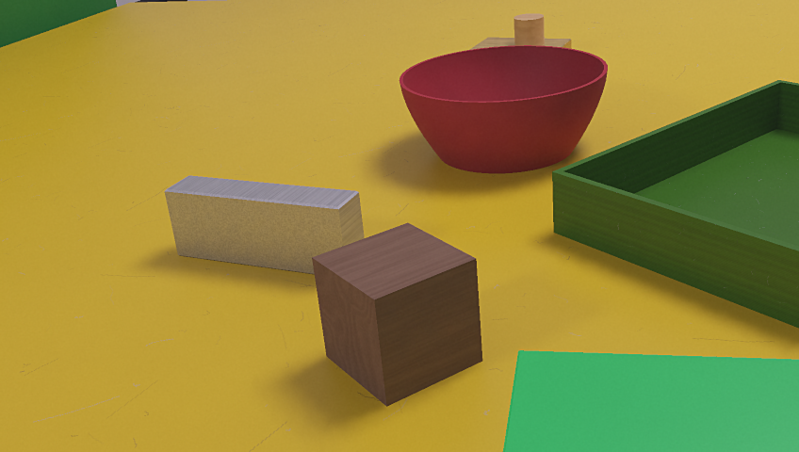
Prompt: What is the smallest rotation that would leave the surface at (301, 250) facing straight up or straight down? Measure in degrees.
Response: 90 deg

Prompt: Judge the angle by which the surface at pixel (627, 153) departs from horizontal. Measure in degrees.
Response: 90 deg

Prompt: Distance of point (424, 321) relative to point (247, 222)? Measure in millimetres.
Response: 119 mm

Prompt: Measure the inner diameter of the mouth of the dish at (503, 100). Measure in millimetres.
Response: 102 mm

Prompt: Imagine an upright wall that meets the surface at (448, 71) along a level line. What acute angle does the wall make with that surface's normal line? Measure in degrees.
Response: 76 deg

